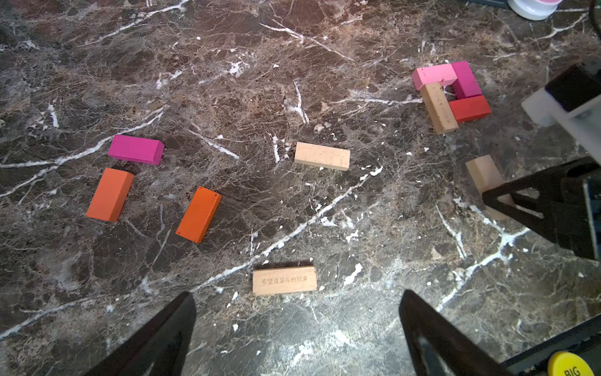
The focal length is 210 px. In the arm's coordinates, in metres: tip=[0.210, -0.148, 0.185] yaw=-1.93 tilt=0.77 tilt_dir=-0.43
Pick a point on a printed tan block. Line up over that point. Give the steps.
Printed tan block: pixel (284, 281)
Where the gripper would land: (286, 272)
Error right in the picture ≈ -0.003 m
Error up in the picture ≈ -0.009 m
Picture right, in the arm's axes = (cos(yaw), sin(yaw)) = (cos(-1.93), sin(-1.93)) = (-0.352, -0.936)
Picture up, in the arm's axes = (-sin(yaw), cos(yaw)) = (0.936, -0.352)
Move = error right × picture right + error up × picture up = -0.003 × (-0.352, -0.936) + (-0.009) × (0.936, -0.352) = (-0.007, 0.006) m
Goal = tip + move = (0.210, -0.148) + (-0.007, 0.006) = (0.203, -0.142) m
Distance to move = √((-0.007)² + 0.006²) = 0.009 m
Lined up to begin with (within 0.02 m)? 0.009 < 0.02, so yes
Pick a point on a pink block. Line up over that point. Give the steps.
Pink block: pixel (434, 75)
Where the gripper would land: (286, 272)
Error right in the picture ≈ 0.230 m
Error up in the picture ≈ 0.267 m
Picture right, in the arm's axes = (cos(yaw), sin(yaw)) = (cos(-1.93), sin(-1.93)) = (-0.352, -0.936)
Picture up, in the arm's axes = (-sin(yaw), cos(yaw)) = (0.936, -0.352)
Move = error right × picture right + error up × picture up = 0.230 × (-0.352, -0.936) + 0.267 × (0.936, -0.352) = (0.169, -0.309) m
Goal = tip + move = (0.210, -0.148) + (0.169, -0.309) = (0.379, -0.457) m
Distance to move = √(0.169² + (-0.309)²) = 0.352 m
Lined up to begin with (within 0.02 m)? 0.352 ≥ 0.02, so no
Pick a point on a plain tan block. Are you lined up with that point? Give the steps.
Plain tan block: pixel (321, 155)
Where the gripper would land: (286, 272)
Error right in the picture ≈ 0.047 m
Error up in the picture ≈ 0.138 m
Picture right, in the arm's axes = (cos(yaw), sin(yaw)) = (cos(-1.93), sin(-1.93)) = (-0.352, -0.936)
Picture up, in the arm's axes = (-sin(yaw), cos(yaw)) = (0.936, -0.352)
Move = error right × picture right + error up × picture up = 0.047 × (-0.352, -0.936) + 0.138 × (0.936, -0.352) = (0.113, -0.093) m
Goal = tip + move = (0.210, -0.148) + (0.113, -0.093) = (0.323, -0.241) m
Distance to move = √(0.113² + (-0.093)²) = 0.146 m
Lined up (within 0.02 m)? 0.146 ≥ 0.02, so no
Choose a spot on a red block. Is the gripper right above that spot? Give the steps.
Red block: pixel (470, 108)
Where the gripper would land: (286, 272)
Error right in the picture ≈ 0.276 m
Error up in the picture ≈ 0.213 m
Picture right, in the arm's axes = (cos(yaw), sin(yaw)) = (cos(-1.93), sin(-1.93)) = (-0.352, -0.936)
Picture up, in the arm's axes = (-sin(yaw), cos(yaw)) = (0.936, -0.352)
Move = error right × picture right + error up × picture up = 0.276 × (-0.352, -0.936) + 0.213 × (0.936, -0.352) = (0.102, -0.333) m
Goal = tip + move = (0.210, -0.148) + (0.102, -0.333) = (0.312, -0.481) m
Distance to move = √(0.102² + (-0.333)²) = 0.348 m
Lined up (within 0.02 m)? 0.348 ≥ 0.02, so no
